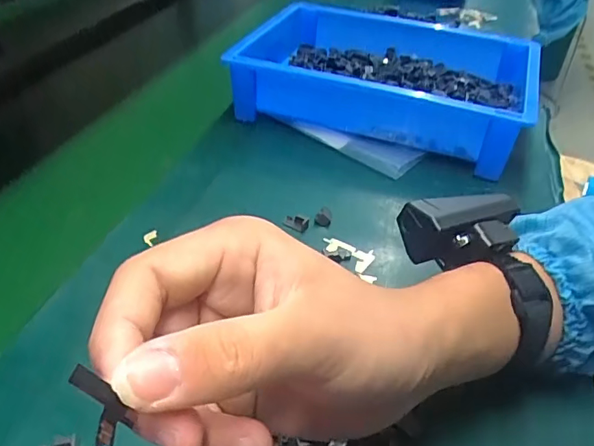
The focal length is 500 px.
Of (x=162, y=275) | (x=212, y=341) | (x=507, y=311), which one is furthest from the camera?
(x=507, y=311)

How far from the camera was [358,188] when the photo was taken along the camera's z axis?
1.514ft

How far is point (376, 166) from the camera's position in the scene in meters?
0.478

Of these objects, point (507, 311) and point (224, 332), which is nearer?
point (224, 332)

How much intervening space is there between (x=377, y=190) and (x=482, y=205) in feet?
0.555

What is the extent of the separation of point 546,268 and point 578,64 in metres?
2.537

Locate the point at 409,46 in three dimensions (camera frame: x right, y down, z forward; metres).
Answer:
(0.141, -0.220, 0.622)

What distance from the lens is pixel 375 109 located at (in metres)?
0.471

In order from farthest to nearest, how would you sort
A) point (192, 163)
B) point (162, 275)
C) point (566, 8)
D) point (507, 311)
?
point (566, 8), point (192, 163), point (507, 311), point (162, 275)

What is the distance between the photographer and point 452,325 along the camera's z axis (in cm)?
21.8

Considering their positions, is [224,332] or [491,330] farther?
[491,330]

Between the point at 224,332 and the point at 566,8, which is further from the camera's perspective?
the point at 566,8

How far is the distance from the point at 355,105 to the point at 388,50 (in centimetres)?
21.0

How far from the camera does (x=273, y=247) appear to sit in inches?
7.57

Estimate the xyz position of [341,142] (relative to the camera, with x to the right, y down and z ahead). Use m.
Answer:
(0.045, -0.083, 0.509)

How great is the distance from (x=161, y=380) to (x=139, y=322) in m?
0.026

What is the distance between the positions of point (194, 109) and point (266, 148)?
0.113 m

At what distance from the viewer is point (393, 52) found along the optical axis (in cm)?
64.9

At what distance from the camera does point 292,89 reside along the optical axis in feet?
1.624

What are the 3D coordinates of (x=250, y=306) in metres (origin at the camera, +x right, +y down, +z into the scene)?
(-0.018, 0.032, 0.191)

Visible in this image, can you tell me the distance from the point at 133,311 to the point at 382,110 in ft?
1.190

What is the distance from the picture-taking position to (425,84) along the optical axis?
0.577 metres

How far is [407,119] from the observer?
472 mm
